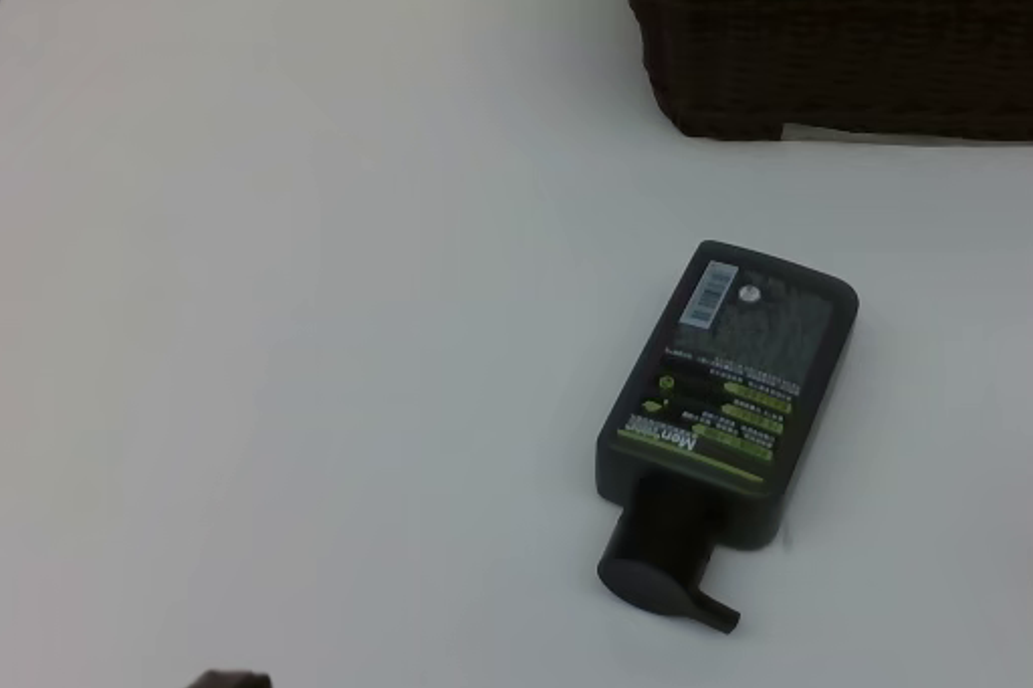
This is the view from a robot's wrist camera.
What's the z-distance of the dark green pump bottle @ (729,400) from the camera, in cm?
~41.6 centimeters
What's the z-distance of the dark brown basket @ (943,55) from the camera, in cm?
~49.1 centimeters
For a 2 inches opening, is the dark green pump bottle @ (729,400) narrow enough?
no
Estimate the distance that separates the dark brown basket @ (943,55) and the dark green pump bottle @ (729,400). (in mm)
~181 millimeters
